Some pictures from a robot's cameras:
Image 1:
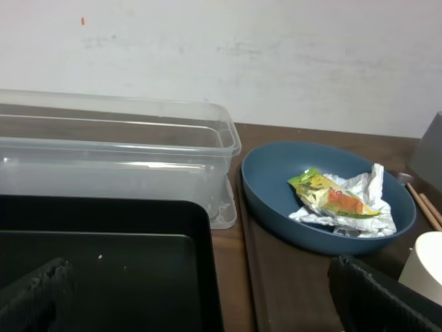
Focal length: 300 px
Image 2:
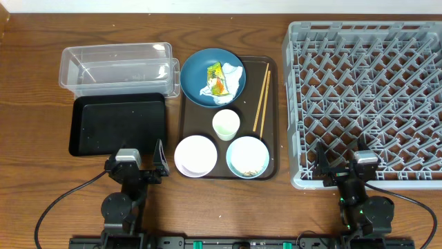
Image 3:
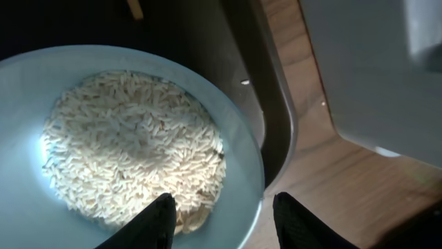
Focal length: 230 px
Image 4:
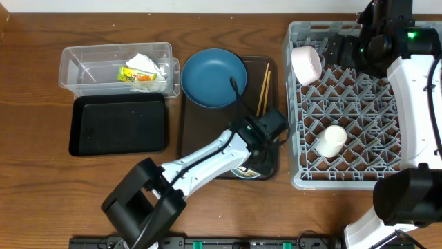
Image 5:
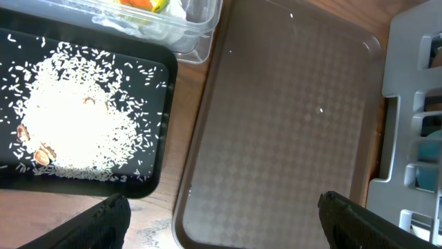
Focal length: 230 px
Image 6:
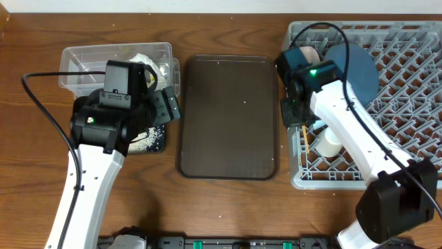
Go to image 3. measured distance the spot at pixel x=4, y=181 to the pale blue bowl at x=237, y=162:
100 millimeters
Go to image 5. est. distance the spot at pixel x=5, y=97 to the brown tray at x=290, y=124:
383 millimeters
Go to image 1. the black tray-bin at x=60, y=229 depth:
305 millimeters
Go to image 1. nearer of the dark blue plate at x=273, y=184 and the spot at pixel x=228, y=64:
the dark blue plate at x=273, y=184
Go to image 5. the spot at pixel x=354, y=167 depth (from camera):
387 millimeters
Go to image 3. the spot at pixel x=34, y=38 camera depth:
98 millimeters
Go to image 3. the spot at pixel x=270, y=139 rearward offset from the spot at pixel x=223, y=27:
27 millimeters
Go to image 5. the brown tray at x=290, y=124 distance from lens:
361 millimeters
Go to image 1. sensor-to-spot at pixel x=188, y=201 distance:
311 millimeters
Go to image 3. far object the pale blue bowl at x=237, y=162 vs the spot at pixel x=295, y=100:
the spot at pixel x=295, y=100
